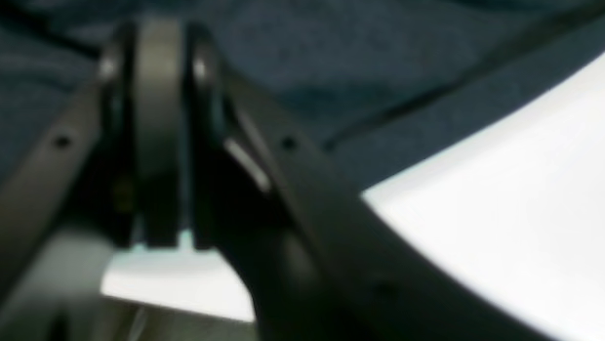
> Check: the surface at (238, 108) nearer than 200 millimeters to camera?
yes
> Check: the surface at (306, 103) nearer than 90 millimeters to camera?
no
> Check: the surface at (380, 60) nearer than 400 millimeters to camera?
yes
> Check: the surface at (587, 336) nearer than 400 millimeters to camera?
yes
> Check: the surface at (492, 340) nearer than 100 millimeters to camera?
yes
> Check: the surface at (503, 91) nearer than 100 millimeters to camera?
no
